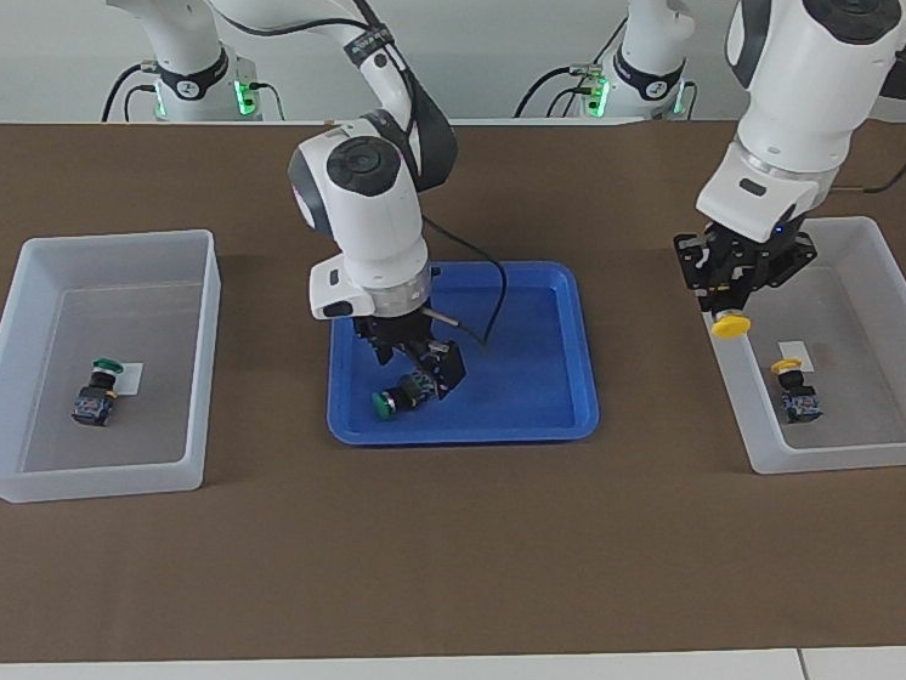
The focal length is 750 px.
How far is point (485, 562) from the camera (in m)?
0.838
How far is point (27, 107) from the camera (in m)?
1.993
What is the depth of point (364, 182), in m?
0.668
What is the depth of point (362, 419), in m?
0.932
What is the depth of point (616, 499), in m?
0.881
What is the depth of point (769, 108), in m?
0.583
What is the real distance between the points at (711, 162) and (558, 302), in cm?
39.0
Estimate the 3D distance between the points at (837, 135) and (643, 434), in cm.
47.5
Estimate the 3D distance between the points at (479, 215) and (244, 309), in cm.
37.3
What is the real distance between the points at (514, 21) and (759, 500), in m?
1.317
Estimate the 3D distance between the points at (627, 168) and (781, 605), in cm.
65.7
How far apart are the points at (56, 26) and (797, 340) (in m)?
1.732
